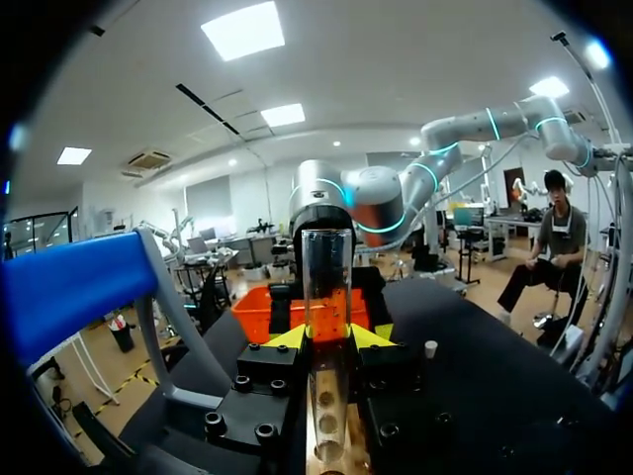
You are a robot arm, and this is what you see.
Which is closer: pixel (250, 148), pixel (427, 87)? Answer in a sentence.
It looks like pixel (427, 87) is nearer.
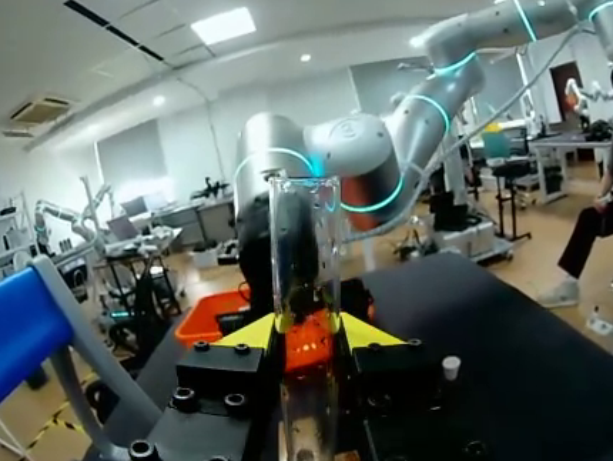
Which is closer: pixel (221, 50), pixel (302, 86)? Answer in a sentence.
It looks like pixel (221, 50) is nearer.
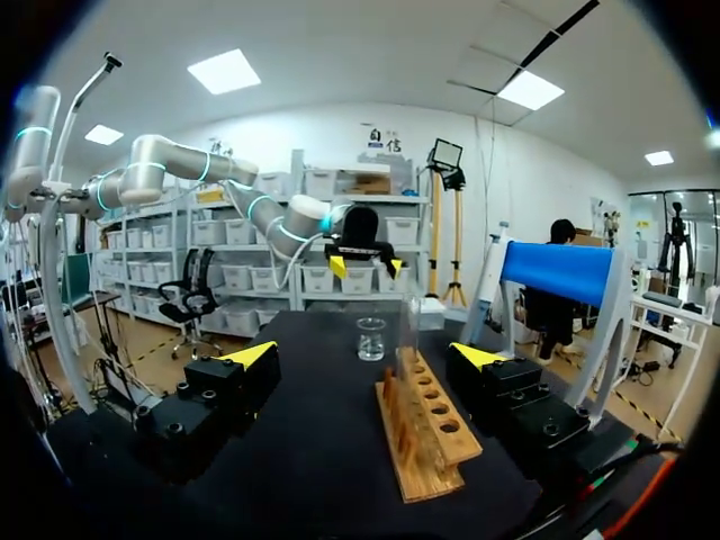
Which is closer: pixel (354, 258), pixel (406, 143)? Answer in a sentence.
It looks like pixel (354, 258) is nearer.
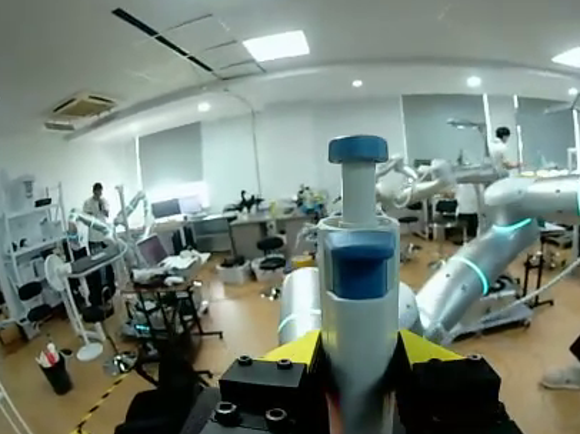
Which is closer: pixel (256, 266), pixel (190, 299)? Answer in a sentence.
It looks like pixel (190, 299) is nearer.
